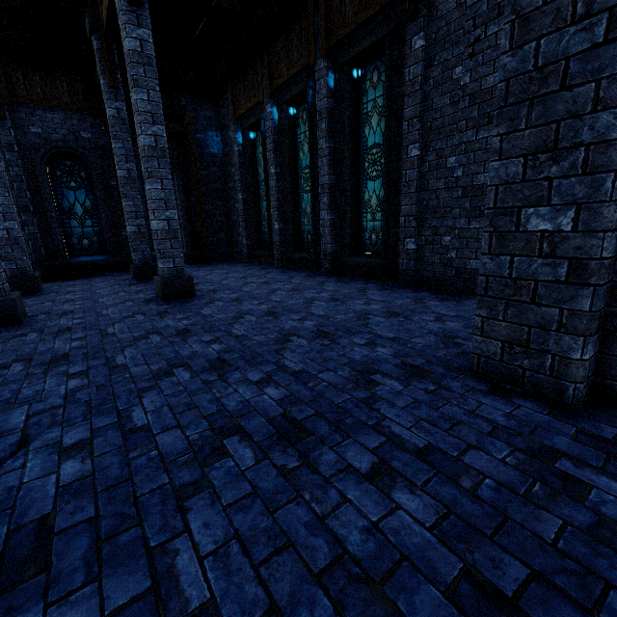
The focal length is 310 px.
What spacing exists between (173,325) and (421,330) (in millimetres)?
3864

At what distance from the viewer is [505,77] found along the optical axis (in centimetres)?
233

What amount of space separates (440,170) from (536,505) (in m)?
6.16

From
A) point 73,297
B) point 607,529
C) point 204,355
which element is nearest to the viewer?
point 607,529

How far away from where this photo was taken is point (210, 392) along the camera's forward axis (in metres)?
2.88

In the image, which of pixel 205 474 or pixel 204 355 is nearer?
pixel 205 474

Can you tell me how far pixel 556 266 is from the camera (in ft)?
7.52

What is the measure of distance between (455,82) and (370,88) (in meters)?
2.70

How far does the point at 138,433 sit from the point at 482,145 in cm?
666

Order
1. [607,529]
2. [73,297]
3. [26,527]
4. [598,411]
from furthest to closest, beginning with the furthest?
[73,297], [598,411], [26,527], [607,529]

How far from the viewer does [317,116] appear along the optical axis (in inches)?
343

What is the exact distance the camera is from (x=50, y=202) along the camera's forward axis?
11195mm

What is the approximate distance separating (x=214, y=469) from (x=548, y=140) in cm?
320

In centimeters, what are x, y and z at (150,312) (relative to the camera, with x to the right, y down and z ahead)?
(-302, 8, 591)

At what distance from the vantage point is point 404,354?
11.6 ft

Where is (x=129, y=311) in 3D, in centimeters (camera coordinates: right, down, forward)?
(-351, 7, 606)

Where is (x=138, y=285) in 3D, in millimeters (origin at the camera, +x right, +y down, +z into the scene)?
(-5033, -670, 9125)

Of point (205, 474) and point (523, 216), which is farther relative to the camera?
point (523, 216)

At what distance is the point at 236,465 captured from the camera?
197cm

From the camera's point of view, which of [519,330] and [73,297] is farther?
[73,297]

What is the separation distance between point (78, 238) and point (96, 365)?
449 inches

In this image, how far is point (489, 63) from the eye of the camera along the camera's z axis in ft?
17.1

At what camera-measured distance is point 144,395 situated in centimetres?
288
